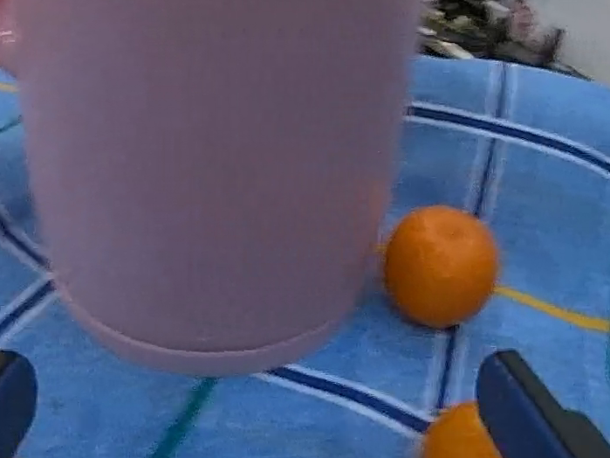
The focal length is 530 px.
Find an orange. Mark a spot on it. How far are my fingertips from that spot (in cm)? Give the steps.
Where the fingertips would meet: pixel (252, 343), depth ≈ 13.1 cm
Orange: pixel (442, 254), depth ≈ 18.2 cm
Ahead = object depth − fingertip depth = 18.2 − 13.1 = 5.1 cm
Right of the fingertips ≈ 6.7 cm
Down from the fingertips ≈ -1.7 cm
Total distance = √(ahead² + right² + down²) = √(5.1² + 6.7² + (-1.7)²) = 8.6 cm
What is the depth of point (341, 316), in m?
0.187
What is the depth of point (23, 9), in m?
0.124
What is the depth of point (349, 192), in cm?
15.2
